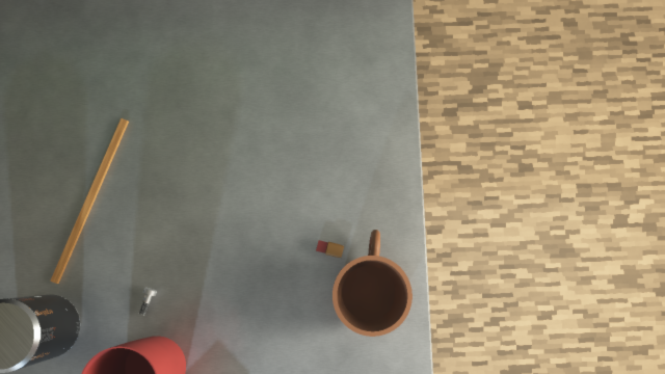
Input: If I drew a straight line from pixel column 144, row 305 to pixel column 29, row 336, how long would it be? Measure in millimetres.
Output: 134
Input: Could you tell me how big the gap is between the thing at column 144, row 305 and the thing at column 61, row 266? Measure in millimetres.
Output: 100
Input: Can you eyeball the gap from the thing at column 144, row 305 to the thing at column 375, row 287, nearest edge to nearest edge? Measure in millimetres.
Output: 211
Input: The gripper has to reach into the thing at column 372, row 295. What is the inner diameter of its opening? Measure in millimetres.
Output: 76
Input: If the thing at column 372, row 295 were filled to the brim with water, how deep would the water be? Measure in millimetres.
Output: 75
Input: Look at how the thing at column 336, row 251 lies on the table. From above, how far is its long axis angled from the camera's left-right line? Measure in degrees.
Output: 14
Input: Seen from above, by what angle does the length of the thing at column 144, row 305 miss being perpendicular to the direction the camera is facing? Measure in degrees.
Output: 72
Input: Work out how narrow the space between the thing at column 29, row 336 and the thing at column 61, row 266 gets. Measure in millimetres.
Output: 13
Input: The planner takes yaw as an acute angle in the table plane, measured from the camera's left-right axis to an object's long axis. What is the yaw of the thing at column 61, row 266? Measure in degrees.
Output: 69
